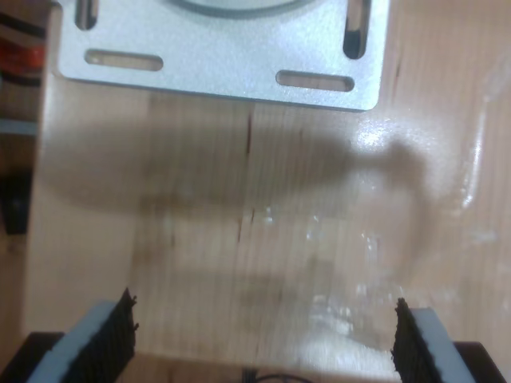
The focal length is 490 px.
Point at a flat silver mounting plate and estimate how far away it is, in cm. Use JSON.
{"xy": [231, 68], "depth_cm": 20.3}
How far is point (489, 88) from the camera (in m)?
0.21
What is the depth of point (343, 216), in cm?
21.3
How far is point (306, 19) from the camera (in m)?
0.20
